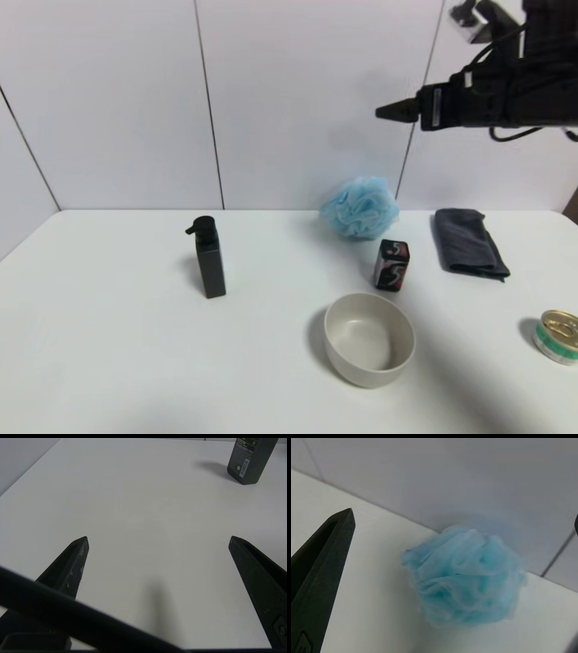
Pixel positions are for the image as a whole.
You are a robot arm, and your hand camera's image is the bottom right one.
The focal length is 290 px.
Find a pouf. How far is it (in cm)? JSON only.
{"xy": [464, 574], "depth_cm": 35.0}
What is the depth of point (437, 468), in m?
0.358
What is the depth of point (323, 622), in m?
0.094
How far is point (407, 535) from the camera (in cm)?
49.0
